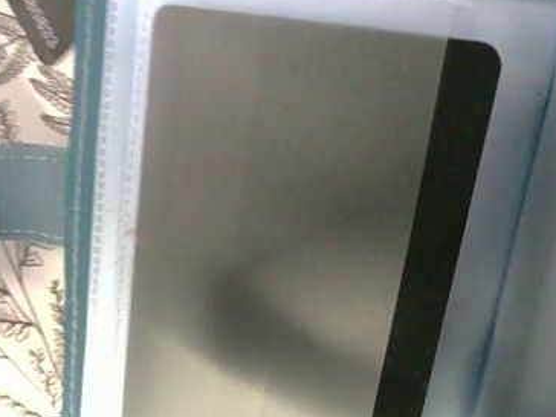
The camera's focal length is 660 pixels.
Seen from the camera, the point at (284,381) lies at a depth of 10 cm.
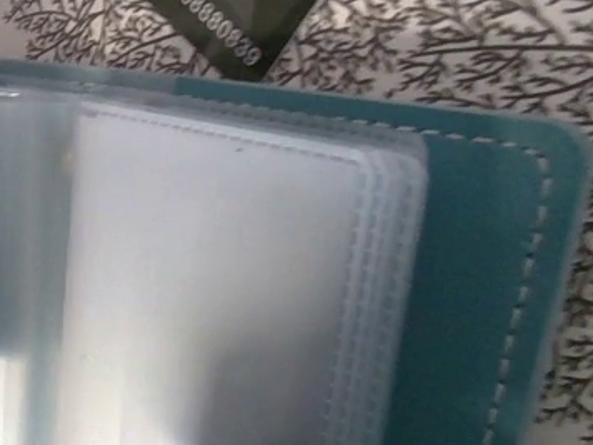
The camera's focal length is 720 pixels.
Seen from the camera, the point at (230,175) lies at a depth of 9 cm.
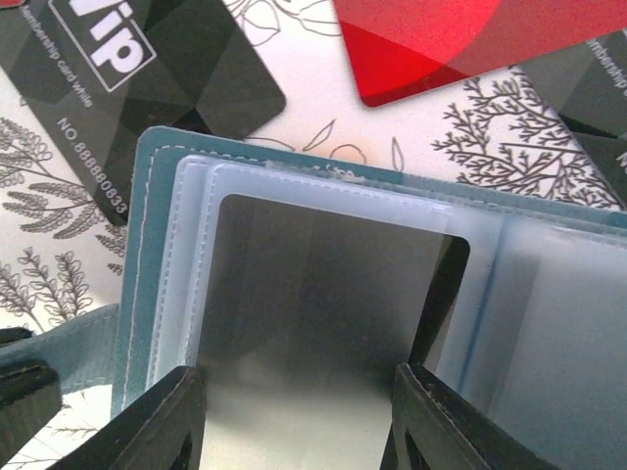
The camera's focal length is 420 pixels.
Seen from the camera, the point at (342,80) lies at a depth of 10 cm.
